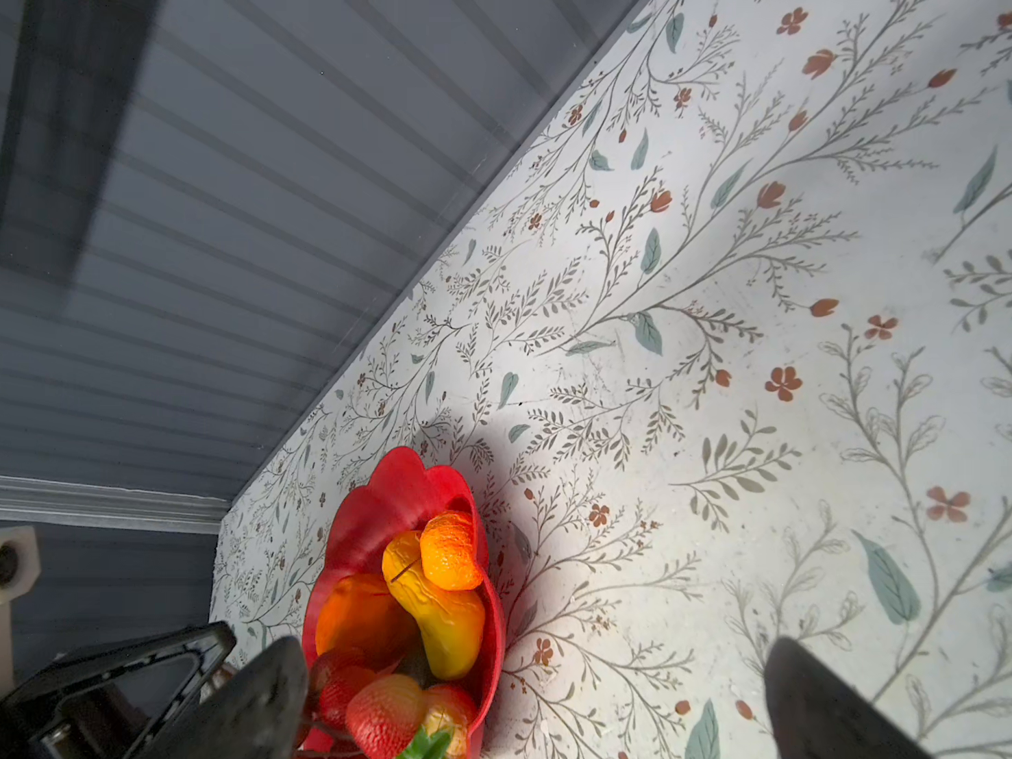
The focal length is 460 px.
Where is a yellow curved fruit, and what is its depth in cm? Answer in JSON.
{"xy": [448, 614], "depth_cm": 30.5}
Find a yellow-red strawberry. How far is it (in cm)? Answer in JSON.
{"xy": [384, 712], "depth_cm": 24.9}
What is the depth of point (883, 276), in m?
0.213
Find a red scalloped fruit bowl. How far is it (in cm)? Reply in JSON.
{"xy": [407, 492], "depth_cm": 39.1}
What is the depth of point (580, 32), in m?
0.420
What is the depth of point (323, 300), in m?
0.579
